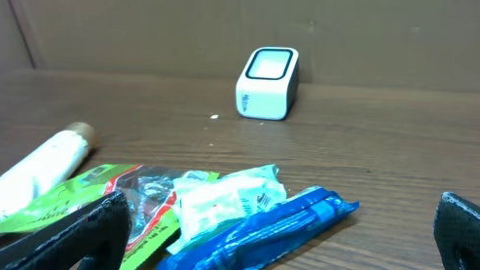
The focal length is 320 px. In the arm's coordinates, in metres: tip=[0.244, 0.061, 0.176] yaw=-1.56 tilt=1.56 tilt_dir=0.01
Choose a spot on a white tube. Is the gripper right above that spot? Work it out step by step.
White tube: pixel (44, 169)
Where the gripper would land: below the picture
Gap right in the picture ~ -0.305 m
Gap up in the picture ~ 0.239 m
Picture right, in the arm's axes = (cos(yaw), sin(yaw)) = (cos(-1.56), sin(-1.56)) = (0.011, -1.000)
Picture up, in the arm's axes = (-sin(yaw), cos(yaw)) = (1.000, 0.011)
Move = gap right * picture right + gap up * picture up = -0.305 * (0.011, -1.000) + 0.239 * (1.000, 0.011) = (0.236, 0.308) m
New position = tip + move = (0.244, 0.061) + (0.236, 0.308) = (0.480, 0.369) m
Length of the move = sqrt(0.236**2 + 0.308**2) = 0.388 m
Lined up (within 0.02 m)? 0.388 >= 0.02, so no
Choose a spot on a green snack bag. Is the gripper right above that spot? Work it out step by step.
Green snack bag: pixel (148, 183)
Where the gripper would land: below the picture
Gap right in the picture ~ -0.160 m
Gap up in the picture ~ 0.204 m
Picture right, in the arm's axes = (cos(yaw), sin(yaw)) = (cos(-1.56), sin(-1.56)) = (0.011, -1.000)
Picture up, in the arm's axes = (-sin(yaw), cos(yaw)) = (1.000, 0.011)
Move = gap right * picture right + gap up * picture up = -0.160 * (0.011, -1.000) + 0.204 * (1.000, 0.011) = (0.202, 0.162) m
New position = tip + move = (0.244, 0.061) + (0.202, 0.162) = (0.446, 0.223) m
Length of the move = sqrt(0.202**2 + 0.162**2) = 0.259 m
Lined up (within 0.02 m)? 0.259 >= 0.02, so no
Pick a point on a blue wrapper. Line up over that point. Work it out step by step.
Blue wrapper: pixel (276, 230)
Where the gripper would land: below the picture
Gap right in the picture ~ -0.015 m
Gap up in the picture ~ 0.128 m
Picture right, in the arm's axes = (cos(yaw), sin(yaw)) = (cos(-1.56), sin(-1.56)) = (0.011, -1.000)
Picture up, in the arm's axes = (-sin(yaw), cos(yaw)) = (1.000, 0.011)
Move = gap right * picture right + gap up * picture up = -0.015 * (0.011, -1.000) + 0.128 * (1.000, 0.011) = (0.128, 0.016) m
New position = tip + move = (0.244, 0.061) + (0.128, 0.016) = (0.372, 0.077) m
Length of the move = sqrt(0.128**2 + 0.016**2) = 0.129 m
Already lined up (within 0.02 m)? 0.129 >= 0.02, so no
